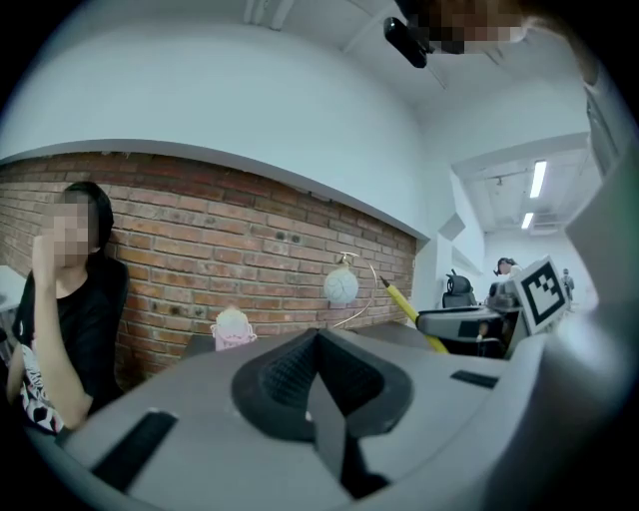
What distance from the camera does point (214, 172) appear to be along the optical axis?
0.483 metres

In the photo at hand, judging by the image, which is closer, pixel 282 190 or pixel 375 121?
pixel 282 190

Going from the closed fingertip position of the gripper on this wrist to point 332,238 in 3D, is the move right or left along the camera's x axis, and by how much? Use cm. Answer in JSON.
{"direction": "right", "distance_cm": 6.1}

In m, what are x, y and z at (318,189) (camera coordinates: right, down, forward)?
(-0.005, -0.285, 0.614)

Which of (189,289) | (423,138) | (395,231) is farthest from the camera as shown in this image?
(423,138)

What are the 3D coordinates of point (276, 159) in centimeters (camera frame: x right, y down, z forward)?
(-15.4, -34.5, 47.5)

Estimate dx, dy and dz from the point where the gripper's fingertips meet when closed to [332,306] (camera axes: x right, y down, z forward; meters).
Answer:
(0.062, 0.212, 0.637)

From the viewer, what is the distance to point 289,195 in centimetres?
64.0

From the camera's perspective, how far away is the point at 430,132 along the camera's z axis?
1082 mm

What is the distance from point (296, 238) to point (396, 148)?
38.35 inches

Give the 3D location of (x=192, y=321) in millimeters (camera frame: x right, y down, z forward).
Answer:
(-481, 253, 443)

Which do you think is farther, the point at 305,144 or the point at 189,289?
the point at 305,144

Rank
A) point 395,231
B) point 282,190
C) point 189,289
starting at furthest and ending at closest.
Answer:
point 395,231, point 282,190, point 189,289

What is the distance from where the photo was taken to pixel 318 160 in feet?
1.830

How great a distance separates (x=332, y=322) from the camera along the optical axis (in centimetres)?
74.5

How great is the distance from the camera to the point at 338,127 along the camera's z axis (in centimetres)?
61.9

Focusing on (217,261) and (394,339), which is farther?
(394,339)

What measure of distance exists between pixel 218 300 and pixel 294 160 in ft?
1.988

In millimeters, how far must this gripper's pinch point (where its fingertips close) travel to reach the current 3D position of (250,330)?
429

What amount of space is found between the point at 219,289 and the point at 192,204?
0.343 meters

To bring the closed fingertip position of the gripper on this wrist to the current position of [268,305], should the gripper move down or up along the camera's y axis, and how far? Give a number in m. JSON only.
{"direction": "down", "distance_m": 0.157}

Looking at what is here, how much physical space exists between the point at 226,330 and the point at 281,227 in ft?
1.435

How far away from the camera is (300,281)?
0.663 m

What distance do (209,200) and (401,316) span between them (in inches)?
55.15

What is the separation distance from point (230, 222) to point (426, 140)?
1.887 metres

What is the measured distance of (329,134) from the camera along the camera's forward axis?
590 mm

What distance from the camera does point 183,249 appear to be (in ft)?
1.443
